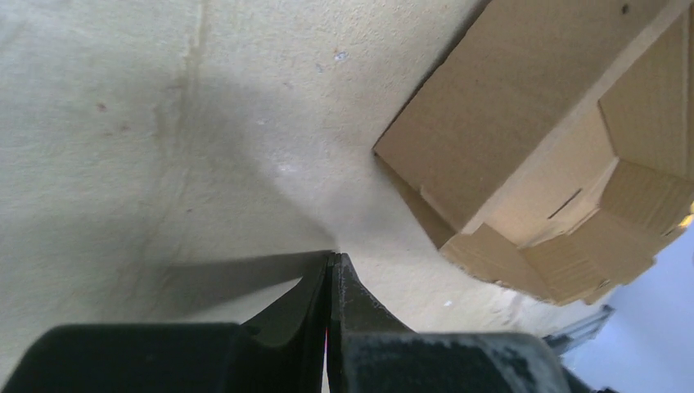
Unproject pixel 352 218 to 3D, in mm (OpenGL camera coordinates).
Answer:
(0, -8, -147)

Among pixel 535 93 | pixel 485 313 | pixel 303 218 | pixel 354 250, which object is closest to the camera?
pixel 535 93

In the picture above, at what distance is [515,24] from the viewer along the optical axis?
0.367 ft

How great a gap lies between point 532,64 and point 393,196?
0.242 feet

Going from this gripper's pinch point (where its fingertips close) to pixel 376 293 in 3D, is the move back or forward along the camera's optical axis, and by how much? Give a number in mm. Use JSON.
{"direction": "forward", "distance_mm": 38}

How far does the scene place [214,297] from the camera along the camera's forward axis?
127mm

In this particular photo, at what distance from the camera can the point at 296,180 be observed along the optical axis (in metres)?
0.123

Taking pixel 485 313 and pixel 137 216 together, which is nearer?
pixel 137 216

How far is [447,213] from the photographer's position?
4.21 inches

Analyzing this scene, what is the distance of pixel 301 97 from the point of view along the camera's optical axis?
0.109m

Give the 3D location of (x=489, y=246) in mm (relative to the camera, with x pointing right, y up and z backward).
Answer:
(70, -24, -180)

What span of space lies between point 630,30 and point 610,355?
30.06 inches

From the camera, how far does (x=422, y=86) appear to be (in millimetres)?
134

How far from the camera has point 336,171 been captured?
0.429 ft

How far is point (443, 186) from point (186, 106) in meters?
0.077

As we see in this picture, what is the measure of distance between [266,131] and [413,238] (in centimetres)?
10.1

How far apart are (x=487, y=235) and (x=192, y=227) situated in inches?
5.83

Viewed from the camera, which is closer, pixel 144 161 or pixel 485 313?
pixel 144 161

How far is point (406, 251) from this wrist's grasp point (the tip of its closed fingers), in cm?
5.0

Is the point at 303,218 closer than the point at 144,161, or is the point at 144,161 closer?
the point at 144,161

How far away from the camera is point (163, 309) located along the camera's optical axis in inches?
4.62

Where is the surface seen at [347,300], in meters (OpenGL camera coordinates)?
(-0.001, -0.026, -0.092)

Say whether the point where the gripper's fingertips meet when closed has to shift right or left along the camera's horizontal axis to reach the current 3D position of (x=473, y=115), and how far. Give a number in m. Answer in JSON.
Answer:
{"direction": "right", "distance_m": 0.046}

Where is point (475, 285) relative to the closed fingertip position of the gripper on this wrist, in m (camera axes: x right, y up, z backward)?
(0.097, -0.038, -0.106)

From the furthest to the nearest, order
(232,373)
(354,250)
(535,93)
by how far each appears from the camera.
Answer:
(354,250) > (535,93) > (232,373)

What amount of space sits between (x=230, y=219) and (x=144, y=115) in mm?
41

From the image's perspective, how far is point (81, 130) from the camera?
0.082m
